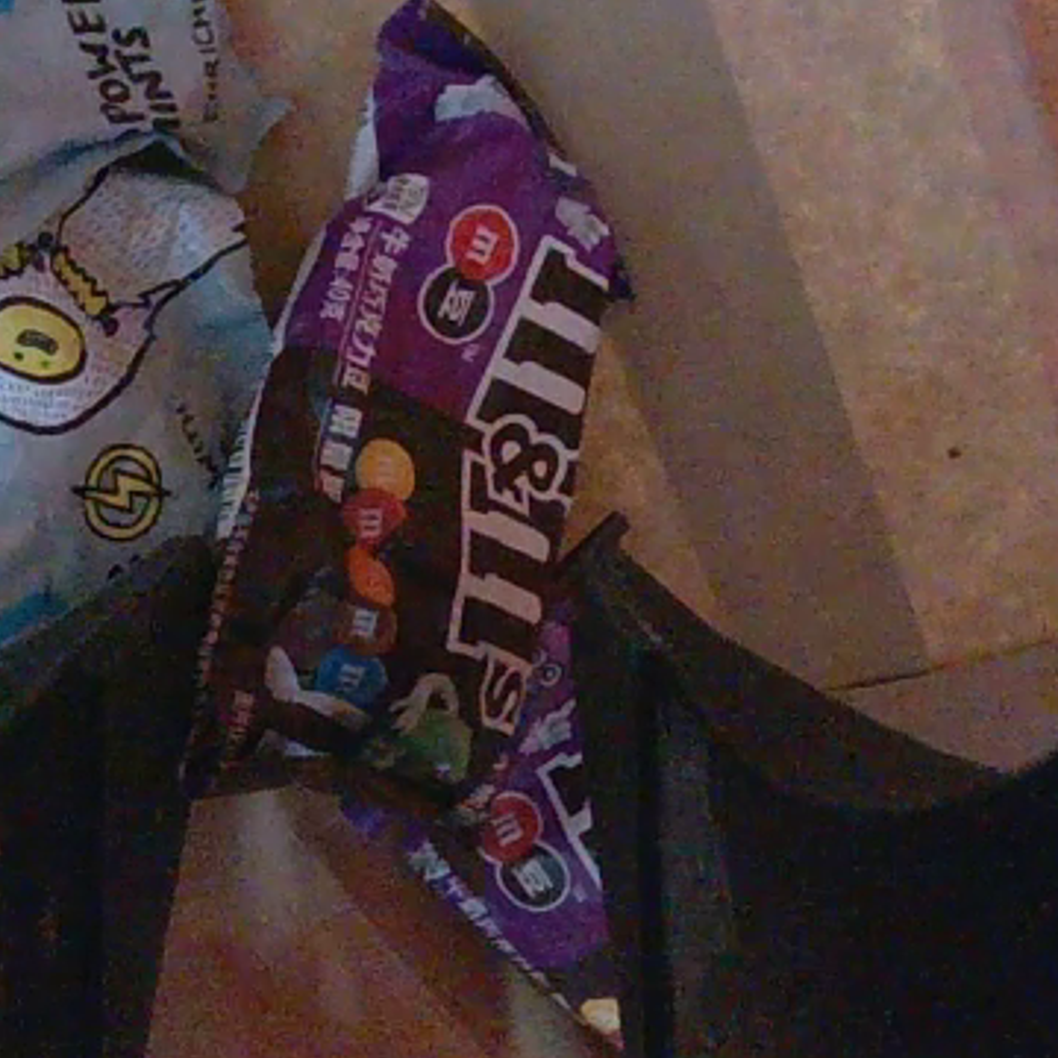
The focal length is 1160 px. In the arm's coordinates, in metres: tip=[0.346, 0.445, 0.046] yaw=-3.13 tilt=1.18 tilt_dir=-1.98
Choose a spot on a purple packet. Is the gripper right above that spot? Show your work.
Purple packet: pixel (415, 577)
Where the gripper would land: (412, 554)
Offset right in the image ≈ -0.007 m
Offset up in the image ≈ -0.003 m
Image right, in the arm's axes = (cos(yaw), sin(yaw)) = (cos(-3.13), sin(-3.13)) = (-1.000, -0.012)
Image up, in the arm's axes = (-sin(yaw), cos(yaw)) = (0.012, -1.000)
Move = offset right × image right + offset up × image up = -0.007 × (-1.000, -0.012) + (-0.003) × (0.012, -1.000) = (0.007, 0.003) m
Target = tip + move = (0.346, 0.445) + (0.007, 0.003) = (0.353, 0.448) m
Distance to move = √(0.007² + 0.003²) = 0.008 m
Lined up (within 0.02 m)? 0.008 < 0.02, so yes
